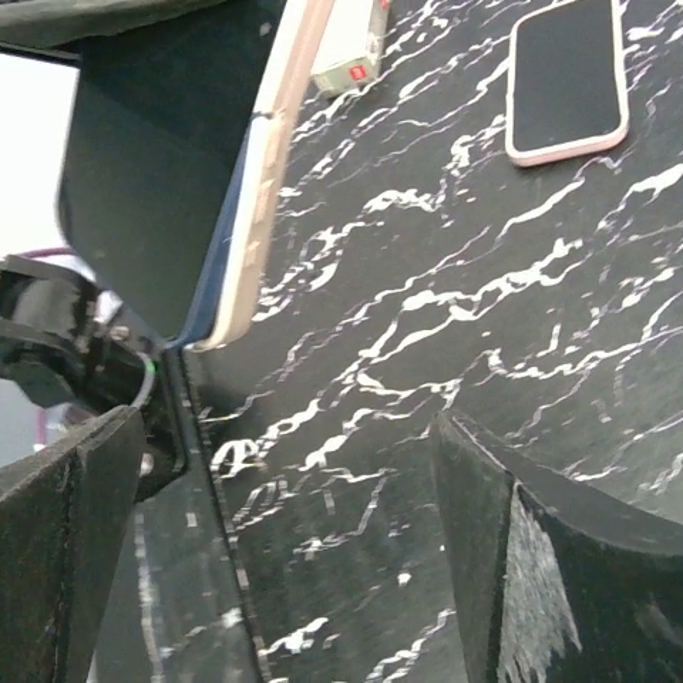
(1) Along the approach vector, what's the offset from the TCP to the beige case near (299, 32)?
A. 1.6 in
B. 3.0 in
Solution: A
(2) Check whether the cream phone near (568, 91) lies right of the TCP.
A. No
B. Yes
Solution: B
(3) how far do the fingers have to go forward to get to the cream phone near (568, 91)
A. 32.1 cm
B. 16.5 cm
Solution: A
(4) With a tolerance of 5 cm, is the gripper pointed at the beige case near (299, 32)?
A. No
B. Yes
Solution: A
